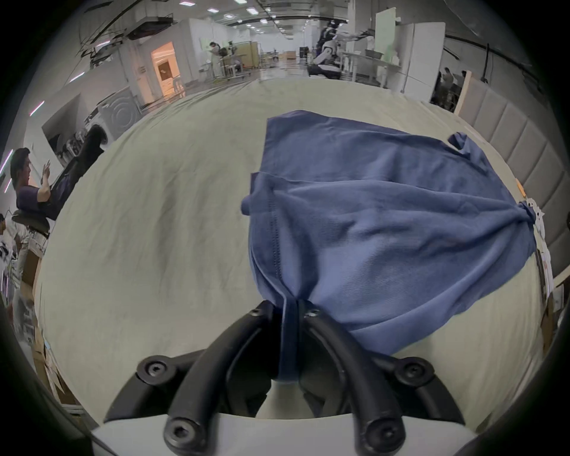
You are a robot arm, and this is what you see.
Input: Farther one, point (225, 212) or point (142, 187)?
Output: Point (142, 187), I'd say.
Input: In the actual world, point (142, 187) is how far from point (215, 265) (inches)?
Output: Approximately 9.7 in.
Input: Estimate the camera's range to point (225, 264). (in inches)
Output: I'd estimate 6.2 in.
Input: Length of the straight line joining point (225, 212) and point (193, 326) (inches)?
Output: approx 5.3 in
